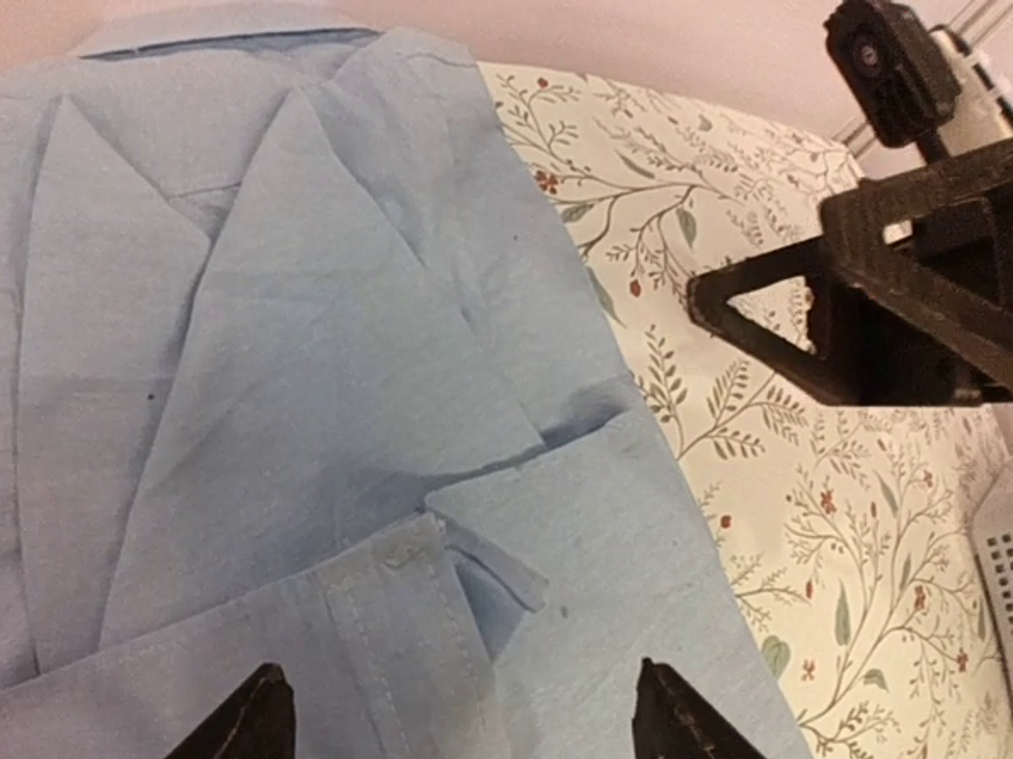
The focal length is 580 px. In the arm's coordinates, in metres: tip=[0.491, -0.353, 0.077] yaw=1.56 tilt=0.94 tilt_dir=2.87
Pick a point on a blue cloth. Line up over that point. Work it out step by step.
Blue cloth: pixel (288, 400)
Going straight down, the gripper lands at: (398, 684)
Gap right in the image ≈ -0.034 m
Gap up in the image ≈ 0.079 m
Image right, in the arm's axes = (cos(yaw), sin(yaw)) = (cos(1.56), sin(1.56)) = (0.011, 1.000)
Image up, in the arm's axes = (-sin(yaw), cos(yaw)) = (-1.000, 0.011)
Move = gap right × image right + gap up × image up = -0.034 × (0.011, 1.000) + 0.079 × (-1.000, 0.011) = (-0.079, -0.033) m
New position = tip + move = (0.491, -0.353) + (-0.079, -0.033) = (0.412, -0.386) m
Distance to move = √((-0.079)² + (-0.033)²) = 0.086 m
Lined up already (within 0.02 m)? 0.086 ≥ 0.02, so no
